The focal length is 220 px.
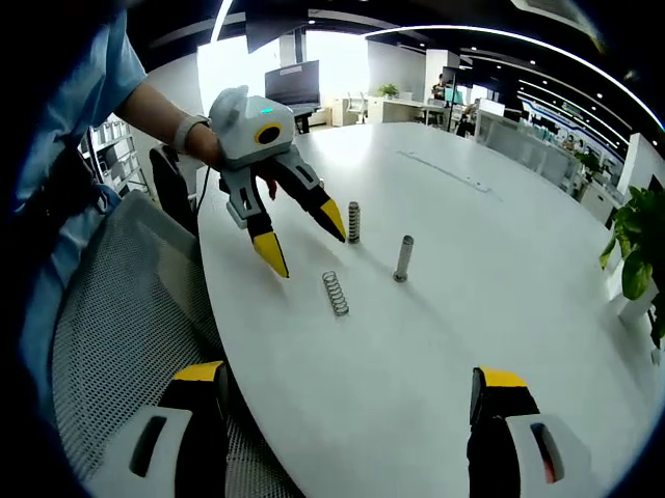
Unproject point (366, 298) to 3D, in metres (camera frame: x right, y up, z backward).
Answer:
(0.026, -0.038, -0.236)

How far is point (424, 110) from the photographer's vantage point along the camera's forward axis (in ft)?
9.472

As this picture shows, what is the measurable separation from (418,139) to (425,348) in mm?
810

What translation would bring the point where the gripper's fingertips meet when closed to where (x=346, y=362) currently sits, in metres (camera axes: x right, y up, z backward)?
(0.000, -0.029, -0.061)

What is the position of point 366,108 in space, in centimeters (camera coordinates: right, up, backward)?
(44.2, 283.9, -330.1)

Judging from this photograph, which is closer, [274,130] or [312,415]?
[312,415]

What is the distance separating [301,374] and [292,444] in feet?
0.222

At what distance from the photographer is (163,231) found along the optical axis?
0.269 metres

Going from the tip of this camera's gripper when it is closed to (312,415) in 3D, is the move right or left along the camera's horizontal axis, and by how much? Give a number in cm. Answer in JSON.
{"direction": "left", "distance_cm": 2.9}

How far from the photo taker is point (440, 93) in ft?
8.609

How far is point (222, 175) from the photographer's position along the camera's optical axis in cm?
19.6

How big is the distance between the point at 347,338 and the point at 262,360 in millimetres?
86

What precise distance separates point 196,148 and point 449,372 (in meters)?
0.371

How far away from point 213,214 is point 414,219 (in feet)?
1.226

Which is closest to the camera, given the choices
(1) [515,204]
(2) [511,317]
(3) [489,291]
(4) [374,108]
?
(2) [511,317]

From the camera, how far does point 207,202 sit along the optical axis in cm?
41.5

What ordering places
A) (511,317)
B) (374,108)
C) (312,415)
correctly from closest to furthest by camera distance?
(312,415), (511,317), (374,108)

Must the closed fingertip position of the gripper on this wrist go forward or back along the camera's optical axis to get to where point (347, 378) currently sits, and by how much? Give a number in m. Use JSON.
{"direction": "forward", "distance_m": 0.050}

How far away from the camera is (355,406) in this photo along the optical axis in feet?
0.516

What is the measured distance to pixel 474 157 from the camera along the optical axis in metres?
0.626

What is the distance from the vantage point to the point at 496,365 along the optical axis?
167mm

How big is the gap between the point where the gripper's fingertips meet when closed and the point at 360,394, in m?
0.065

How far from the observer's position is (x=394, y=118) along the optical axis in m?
3.025

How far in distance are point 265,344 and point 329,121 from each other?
4.942 metres

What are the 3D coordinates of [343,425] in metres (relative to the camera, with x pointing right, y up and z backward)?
(0.001, -0.134, -0.145)

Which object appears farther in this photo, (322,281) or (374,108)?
(374,108)

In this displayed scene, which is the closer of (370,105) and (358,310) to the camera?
(358,310)
